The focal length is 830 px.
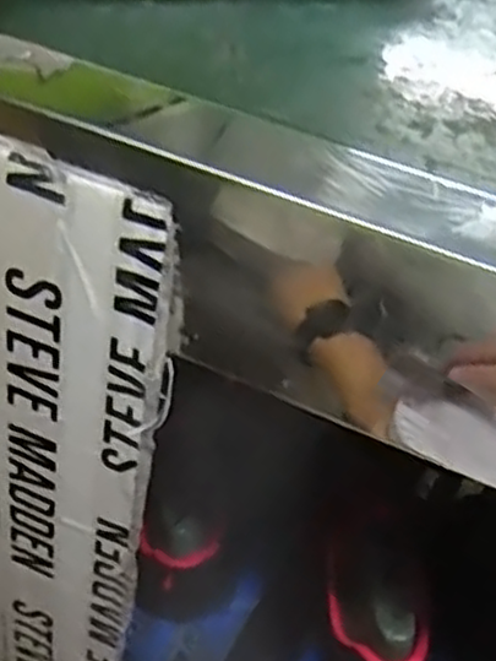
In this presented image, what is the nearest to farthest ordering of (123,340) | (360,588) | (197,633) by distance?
(123,340) → (360,588) → (197,633)

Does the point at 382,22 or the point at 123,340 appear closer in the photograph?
the point at 123,340

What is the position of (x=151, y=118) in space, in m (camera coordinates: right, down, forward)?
(-0.033, -0.071, 0.297)

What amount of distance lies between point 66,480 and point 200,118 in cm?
17.4

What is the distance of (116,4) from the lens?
0.401 metres

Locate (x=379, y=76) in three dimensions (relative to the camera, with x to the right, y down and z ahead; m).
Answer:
(0.055, -0.105, 0.369)

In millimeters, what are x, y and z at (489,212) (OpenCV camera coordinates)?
(78, -37, 279)

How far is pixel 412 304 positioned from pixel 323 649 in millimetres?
307

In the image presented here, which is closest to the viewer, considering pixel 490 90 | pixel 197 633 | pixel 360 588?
pixel 490 90

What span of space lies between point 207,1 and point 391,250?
1.171ft

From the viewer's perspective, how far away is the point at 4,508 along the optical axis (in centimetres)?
40.6

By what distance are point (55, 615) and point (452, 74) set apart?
33.3 centimetres

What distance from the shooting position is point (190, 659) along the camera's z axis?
552 mm

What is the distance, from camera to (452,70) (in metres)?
0.381

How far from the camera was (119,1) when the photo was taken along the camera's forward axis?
0.402 meters

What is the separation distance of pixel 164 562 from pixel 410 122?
12.36 inches

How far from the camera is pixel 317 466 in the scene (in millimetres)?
621

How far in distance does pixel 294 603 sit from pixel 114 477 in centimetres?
27.5

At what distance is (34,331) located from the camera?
13.41 inches

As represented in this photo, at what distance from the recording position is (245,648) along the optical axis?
22.14 inches

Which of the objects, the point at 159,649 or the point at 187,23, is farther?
the point at 159,649

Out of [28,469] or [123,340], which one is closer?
[123,340]

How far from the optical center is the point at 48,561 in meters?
0.412
